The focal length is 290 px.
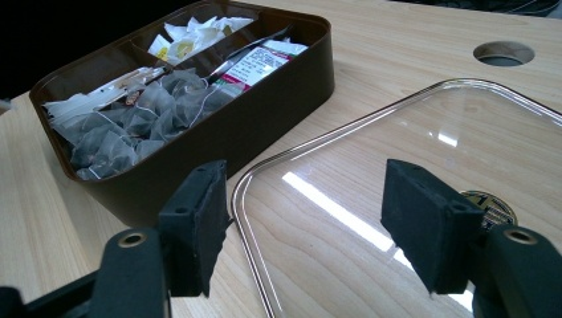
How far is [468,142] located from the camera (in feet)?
0.722

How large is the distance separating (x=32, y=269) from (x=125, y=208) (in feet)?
0.337

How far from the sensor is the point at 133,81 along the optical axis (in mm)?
292

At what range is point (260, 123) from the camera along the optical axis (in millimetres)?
241

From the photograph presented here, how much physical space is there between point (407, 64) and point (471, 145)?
128 millimetres

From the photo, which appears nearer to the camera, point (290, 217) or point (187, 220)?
point (187, 220)

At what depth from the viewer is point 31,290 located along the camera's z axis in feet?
0.698

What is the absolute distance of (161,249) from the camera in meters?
0.063

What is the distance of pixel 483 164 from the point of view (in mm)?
204

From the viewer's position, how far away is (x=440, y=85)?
10.61 inches

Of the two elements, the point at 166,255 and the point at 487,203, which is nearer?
the point at 166,255

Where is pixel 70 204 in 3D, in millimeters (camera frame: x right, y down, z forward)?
(-196, 43, 267)

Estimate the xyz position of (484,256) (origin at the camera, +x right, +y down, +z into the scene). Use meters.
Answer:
(0.046, 0.022, 0.065)

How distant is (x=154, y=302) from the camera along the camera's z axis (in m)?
0.048

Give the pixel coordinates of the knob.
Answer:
(487,204)

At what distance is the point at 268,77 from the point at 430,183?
0.167 meters

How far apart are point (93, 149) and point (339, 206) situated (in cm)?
19.8

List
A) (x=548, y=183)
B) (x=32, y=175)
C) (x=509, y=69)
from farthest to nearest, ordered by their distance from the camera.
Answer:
(x=32, y=175) > (x=509, y=69) > (x=548, y=183)
